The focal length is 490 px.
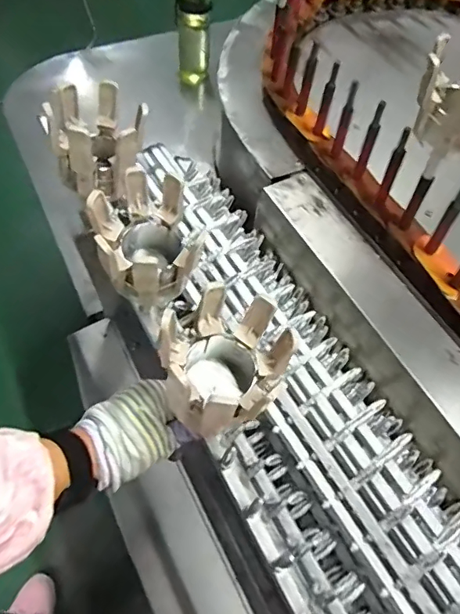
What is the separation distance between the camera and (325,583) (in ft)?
1.680

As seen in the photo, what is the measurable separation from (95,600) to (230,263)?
2.967 feet

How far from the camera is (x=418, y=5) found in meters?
1.045

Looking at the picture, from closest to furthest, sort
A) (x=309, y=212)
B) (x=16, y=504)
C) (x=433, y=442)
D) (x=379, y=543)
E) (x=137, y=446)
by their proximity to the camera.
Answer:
1. (x=16, y=504)
2. (x=137, y=446)
3. (x=379, y=543)
4. (x=433, y=442)
5. (x=309, y=212)

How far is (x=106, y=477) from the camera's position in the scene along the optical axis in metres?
0.424

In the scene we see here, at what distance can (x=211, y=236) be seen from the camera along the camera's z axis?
681 millimetres

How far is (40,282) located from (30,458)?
6.510 ft

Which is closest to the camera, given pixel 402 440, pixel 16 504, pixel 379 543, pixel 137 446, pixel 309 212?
pixel 16 504

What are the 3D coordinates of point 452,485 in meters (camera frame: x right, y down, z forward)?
(0.275, 0.218, 0.612)

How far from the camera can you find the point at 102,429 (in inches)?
17.12

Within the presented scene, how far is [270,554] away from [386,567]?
0.141 metres

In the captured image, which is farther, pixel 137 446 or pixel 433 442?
pixel 433 442

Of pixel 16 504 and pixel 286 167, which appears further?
pixel 286 167

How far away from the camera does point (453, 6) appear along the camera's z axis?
1040mm

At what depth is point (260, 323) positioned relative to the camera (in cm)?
41.4

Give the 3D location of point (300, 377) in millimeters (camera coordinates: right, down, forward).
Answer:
(83, 81, 579)

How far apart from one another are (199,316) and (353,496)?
27.2 centimetres

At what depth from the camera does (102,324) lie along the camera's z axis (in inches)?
32.05

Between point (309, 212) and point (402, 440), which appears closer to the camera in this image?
point (402, 440)

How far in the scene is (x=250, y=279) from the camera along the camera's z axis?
65.5cm

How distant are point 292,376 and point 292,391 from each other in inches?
0.67

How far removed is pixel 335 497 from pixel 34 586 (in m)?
0.966

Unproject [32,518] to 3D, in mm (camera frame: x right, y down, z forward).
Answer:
(-144, 153, 380)
